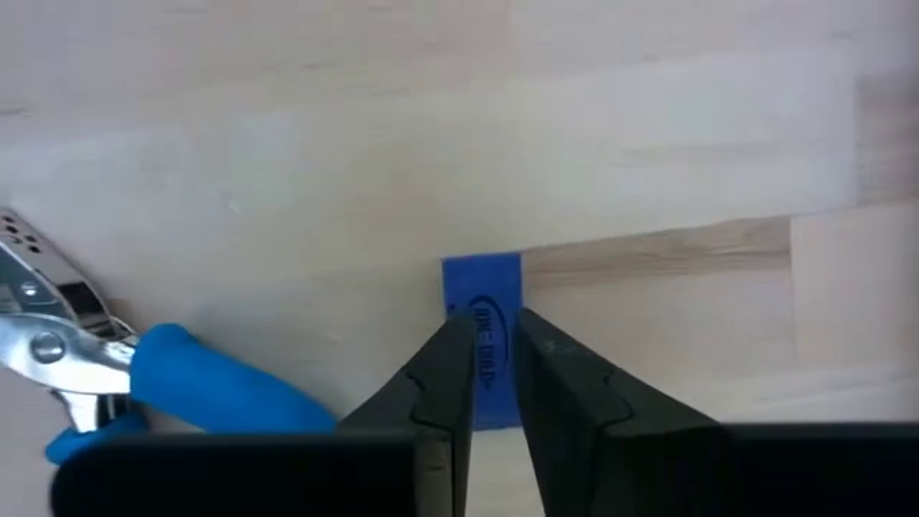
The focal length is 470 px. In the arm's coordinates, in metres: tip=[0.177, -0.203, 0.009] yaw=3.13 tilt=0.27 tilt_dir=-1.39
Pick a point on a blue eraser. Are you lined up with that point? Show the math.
Blue eraser: pixel (483, 277)
Where the gripper would land: (500, 334)
Error right in the picture ≈ -0.004 m
Error up in the picture ≈ 0.013 m
Picture right, in the arm's axes = (cos(yaw), sin(yaw)) = (cos(3.13), sin(3.13)) = (-1.000, 0.012)
Picture up, in the arm's axes = (-sin(yaw), cos(yaw)) = (-0.012, -1.000)
Move = error right * picture right + error up * picture up = -0.004 * (-1.000, 0.012) + 0.013 * (-0.012, -1.000) = (0.004, -0.013) m
Target = tip + move = (0.177, -0.203) + (0.004, -0.013) = (0.181, -0.216) m
Length of the move = sqrt(0.004^2 + (-0.013)^2) = 0.014 m
Lined up (within 0.02 m)? 0.014 < 0.02, so yes
